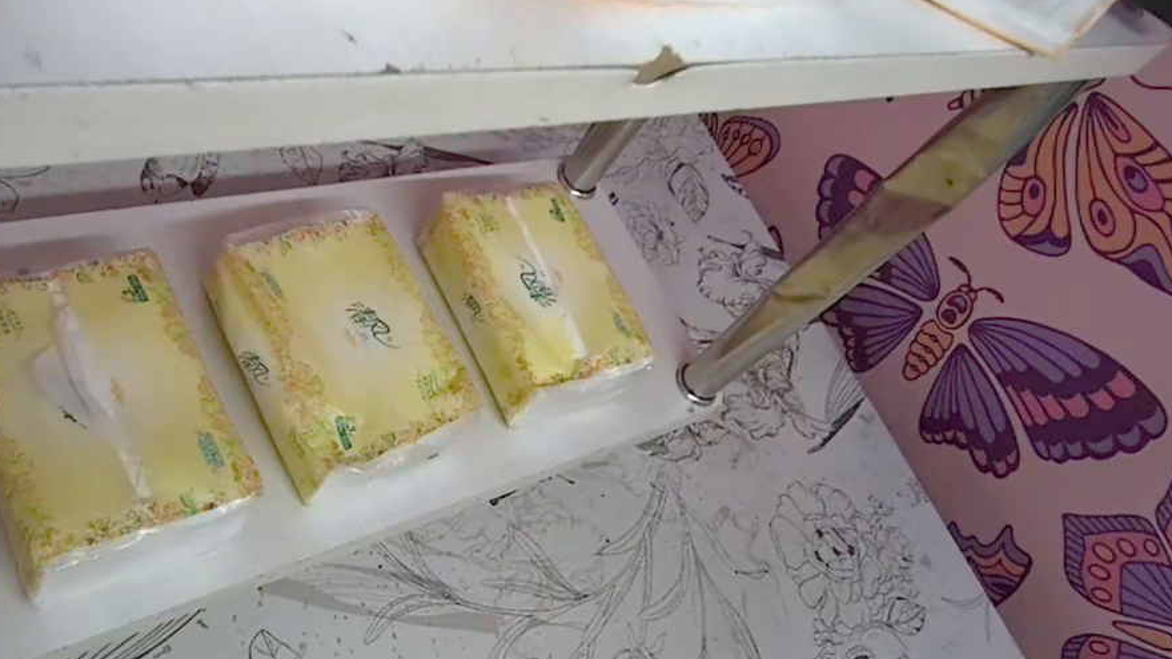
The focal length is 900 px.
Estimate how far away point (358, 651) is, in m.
0.470
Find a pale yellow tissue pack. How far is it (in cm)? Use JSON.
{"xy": [72, 358], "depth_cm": 36.1}
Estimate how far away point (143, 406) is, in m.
0.364
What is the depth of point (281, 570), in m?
0.409
